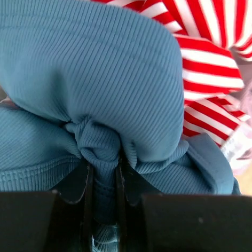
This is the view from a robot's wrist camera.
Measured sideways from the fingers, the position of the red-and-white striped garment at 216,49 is 0.061 metres to the right.
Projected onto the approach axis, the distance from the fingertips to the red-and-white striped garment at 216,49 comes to 0.024 metres.
